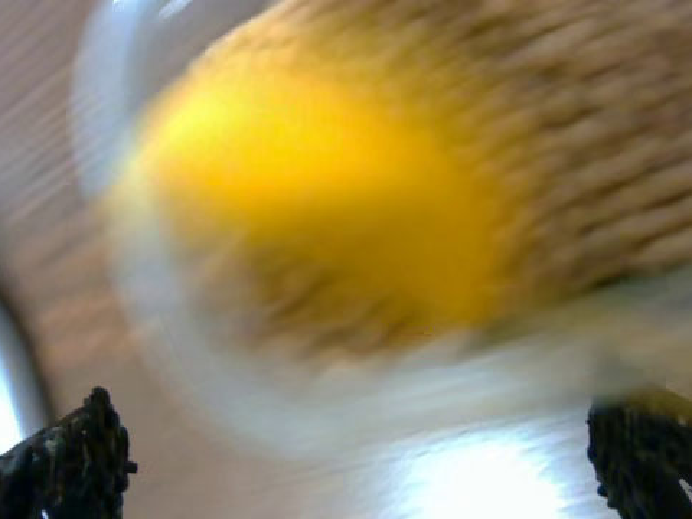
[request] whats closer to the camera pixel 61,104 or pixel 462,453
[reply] Pixel 462,453
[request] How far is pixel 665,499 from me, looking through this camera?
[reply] 0.068m
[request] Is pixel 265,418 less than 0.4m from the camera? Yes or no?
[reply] Yes
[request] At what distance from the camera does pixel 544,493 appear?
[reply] 0.154m
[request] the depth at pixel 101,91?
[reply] 0.207m
